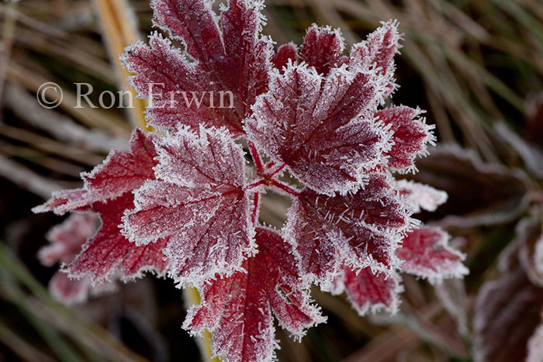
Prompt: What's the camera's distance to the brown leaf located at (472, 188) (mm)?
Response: 202

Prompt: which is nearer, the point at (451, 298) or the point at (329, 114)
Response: point at (329, 114)

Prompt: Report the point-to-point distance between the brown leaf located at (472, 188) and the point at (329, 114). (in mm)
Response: 94

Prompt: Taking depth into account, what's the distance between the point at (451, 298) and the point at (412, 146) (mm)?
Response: 78

